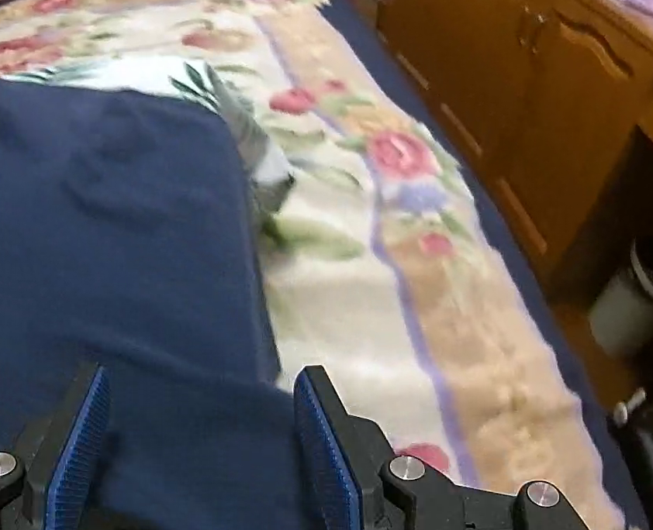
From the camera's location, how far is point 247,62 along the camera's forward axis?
0.833 metres

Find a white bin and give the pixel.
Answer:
(633, 311)

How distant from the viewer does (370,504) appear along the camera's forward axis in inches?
2.94

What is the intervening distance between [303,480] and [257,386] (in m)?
0.032

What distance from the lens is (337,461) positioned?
8.5cm

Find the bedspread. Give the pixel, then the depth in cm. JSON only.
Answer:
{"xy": [406, 241], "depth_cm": 57.0}

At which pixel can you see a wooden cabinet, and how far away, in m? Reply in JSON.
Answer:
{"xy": [563, 62], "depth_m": 0.962}

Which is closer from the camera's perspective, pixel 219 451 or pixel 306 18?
pixel 219 451

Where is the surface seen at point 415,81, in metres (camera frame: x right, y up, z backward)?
(0.362, 0.673, -1.698)

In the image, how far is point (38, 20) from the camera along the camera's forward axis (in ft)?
3.018

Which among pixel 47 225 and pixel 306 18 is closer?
pixel 47 225

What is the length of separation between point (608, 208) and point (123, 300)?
112.5 centimetres

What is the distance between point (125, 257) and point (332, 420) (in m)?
0.109

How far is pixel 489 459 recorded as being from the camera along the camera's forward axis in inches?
16.13

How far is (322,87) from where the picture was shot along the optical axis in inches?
31.24

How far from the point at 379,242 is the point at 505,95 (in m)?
0.899

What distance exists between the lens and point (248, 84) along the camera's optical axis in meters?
0.772

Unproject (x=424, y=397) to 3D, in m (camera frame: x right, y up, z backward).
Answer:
(0.098, -0.124, -0.442)

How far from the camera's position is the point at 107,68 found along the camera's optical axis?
25.7cm

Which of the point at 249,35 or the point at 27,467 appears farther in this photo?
the point at 249,35
